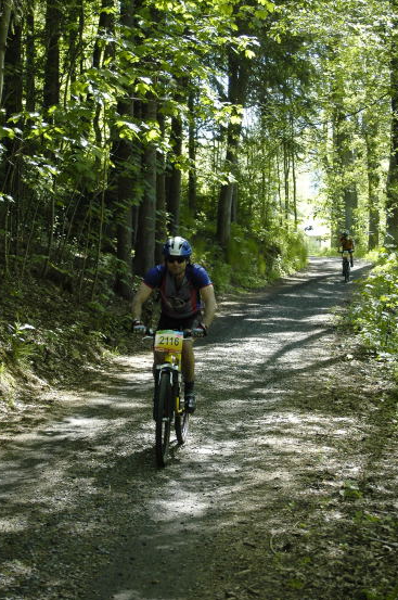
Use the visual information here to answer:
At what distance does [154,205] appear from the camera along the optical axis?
1657 cm

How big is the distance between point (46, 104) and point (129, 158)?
2.04 meters

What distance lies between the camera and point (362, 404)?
356 inches

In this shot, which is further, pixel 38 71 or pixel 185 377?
pixel 38 71

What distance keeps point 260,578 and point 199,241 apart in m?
21.0

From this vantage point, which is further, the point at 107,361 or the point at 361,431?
the point at 107,361

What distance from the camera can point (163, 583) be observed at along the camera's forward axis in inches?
163

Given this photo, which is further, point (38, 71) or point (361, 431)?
point (38, 71)

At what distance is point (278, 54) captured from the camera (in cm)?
2348

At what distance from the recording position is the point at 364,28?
1549 cm

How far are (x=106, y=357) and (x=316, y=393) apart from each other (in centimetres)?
406

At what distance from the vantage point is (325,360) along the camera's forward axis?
12.1 meters

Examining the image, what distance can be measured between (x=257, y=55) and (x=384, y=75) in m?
7.65

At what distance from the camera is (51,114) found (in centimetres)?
998

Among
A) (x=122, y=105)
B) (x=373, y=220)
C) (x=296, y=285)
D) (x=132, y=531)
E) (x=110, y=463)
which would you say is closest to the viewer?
(x=132, y=531)

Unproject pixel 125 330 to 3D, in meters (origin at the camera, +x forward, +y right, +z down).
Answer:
(13.85, -1.55, 0.64)

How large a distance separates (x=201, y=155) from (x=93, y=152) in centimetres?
2012

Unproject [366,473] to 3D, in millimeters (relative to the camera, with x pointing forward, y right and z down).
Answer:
(6152, 1563, 1624)

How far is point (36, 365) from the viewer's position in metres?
9.82

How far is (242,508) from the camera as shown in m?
5.37

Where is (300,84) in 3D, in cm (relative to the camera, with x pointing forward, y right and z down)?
(2492, 390, -825)

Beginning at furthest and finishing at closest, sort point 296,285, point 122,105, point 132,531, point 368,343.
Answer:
point 296,285 → point 122,105 → point 368,343 → point 132,531

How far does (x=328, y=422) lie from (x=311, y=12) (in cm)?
1243
